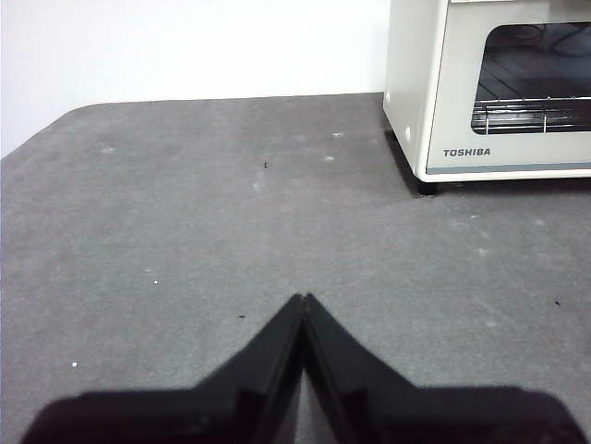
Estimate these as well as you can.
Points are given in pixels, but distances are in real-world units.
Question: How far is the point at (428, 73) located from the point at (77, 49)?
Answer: Somewhere around 58.3 cm.

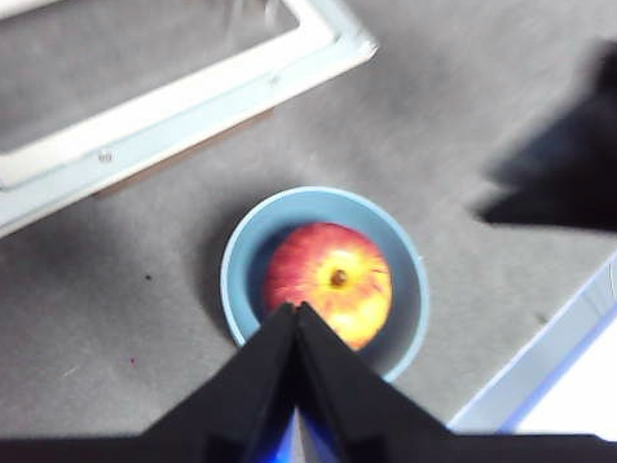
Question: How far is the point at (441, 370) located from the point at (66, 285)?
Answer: Somewhere around 24.0 cm.

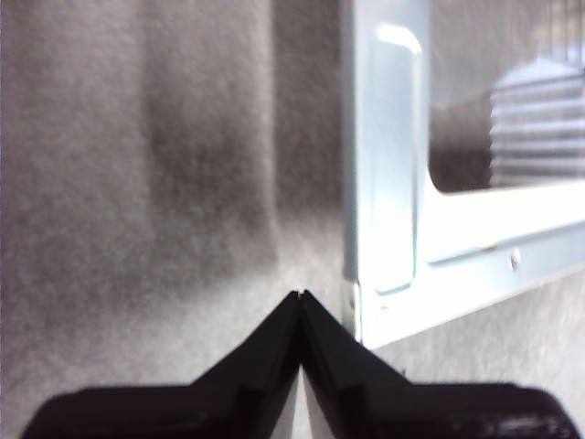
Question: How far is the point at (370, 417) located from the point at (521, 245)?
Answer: Somewhere around 13.7 cm.

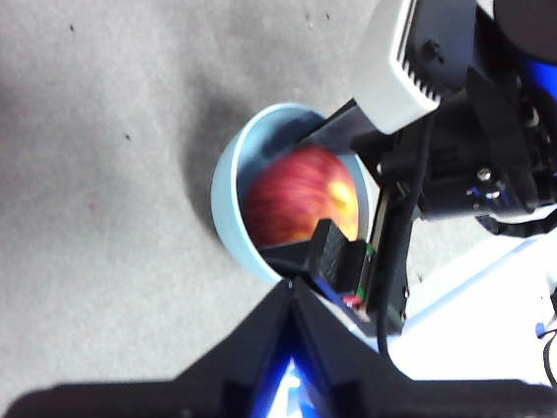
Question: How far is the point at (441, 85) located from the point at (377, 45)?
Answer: Somewhere around 2.8 cm.

